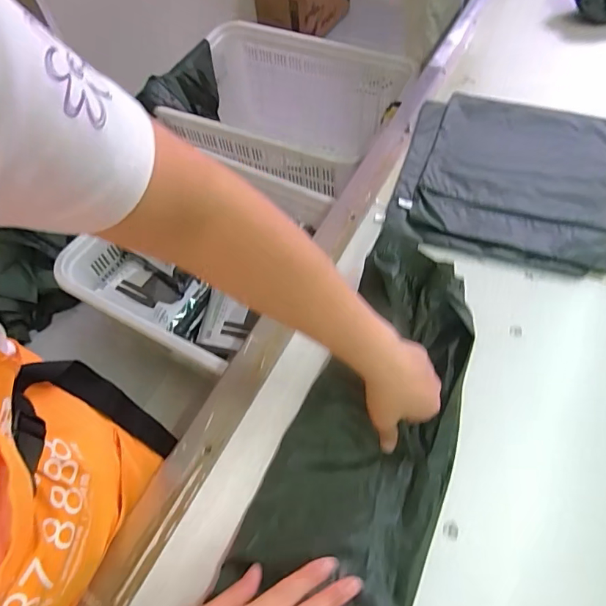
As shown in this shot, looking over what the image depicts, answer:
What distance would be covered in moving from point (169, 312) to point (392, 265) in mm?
856

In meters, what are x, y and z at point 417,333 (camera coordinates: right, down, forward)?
(0.120, 0.033, 0.452)

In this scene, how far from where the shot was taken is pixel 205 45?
1.696 m

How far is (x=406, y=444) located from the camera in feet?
1.437

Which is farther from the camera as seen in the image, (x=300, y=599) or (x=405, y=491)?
(x=405, y=491)

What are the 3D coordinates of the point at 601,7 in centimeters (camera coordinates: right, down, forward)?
(56.1, -54.9, 85.4)

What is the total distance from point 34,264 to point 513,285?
1442mm

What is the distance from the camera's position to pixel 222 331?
1.148 metres

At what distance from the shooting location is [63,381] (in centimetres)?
39.3

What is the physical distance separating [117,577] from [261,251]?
0.334 m

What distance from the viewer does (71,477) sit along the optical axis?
0.341 meters

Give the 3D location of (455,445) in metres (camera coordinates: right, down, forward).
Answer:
(0.153, 0.144, 0.424)

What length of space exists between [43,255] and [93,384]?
1240mm

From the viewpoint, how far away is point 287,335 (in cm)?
51.1

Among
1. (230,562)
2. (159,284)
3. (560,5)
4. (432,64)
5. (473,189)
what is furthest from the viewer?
(159,284)

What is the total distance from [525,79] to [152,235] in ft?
2.965

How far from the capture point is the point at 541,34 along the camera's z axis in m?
0.900

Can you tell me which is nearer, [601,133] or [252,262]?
[252,262]

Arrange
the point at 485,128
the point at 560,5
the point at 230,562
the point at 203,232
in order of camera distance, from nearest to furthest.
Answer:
the point at 203,232 → the point at 230,562 → the point at 485,128 → the point at 560,5

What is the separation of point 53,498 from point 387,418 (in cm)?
27.9

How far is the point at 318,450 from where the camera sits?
427 millimetres

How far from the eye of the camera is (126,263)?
1249 millimetres

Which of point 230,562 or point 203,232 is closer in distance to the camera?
point 203,232
